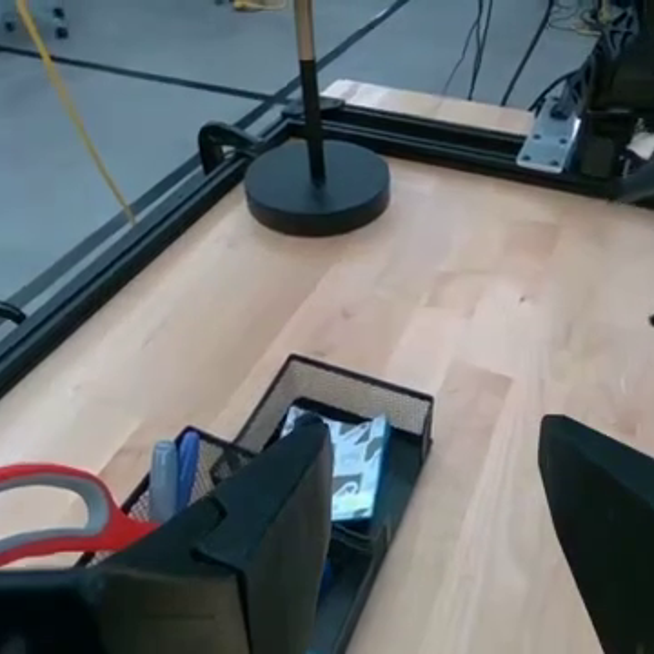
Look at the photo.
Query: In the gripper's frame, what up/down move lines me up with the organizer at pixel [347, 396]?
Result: down: 0.122 meters
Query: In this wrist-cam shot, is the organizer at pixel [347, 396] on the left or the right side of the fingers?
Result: left
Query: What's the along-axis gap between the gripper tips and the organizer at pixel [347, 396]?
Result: around 0.266 meters
